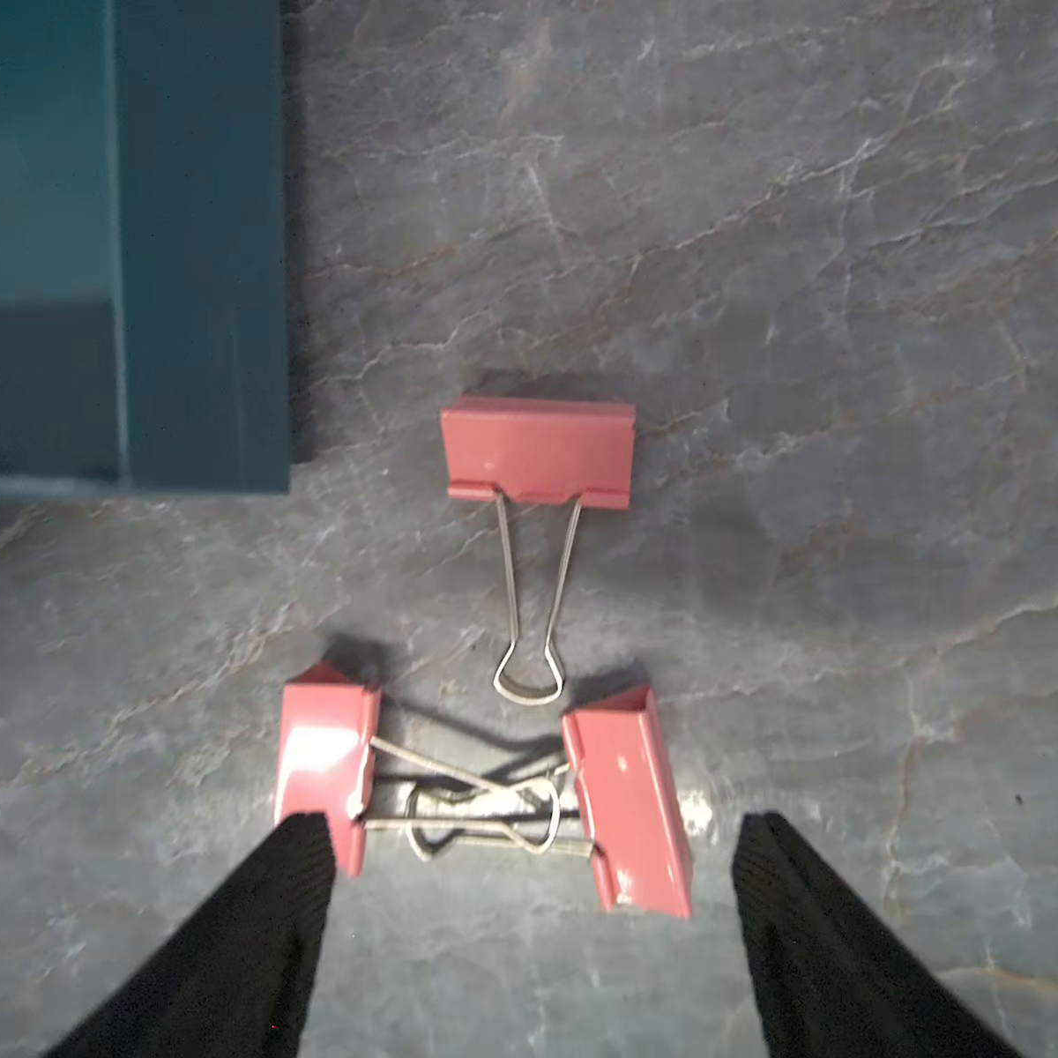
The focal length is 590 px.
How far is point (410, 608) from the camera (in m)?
0.18
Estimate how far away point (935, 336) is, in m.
0.15
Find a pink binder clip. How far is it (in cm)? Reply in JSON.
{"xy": [525, 450], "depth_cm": 15.8}
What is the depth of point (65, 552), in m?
0.19
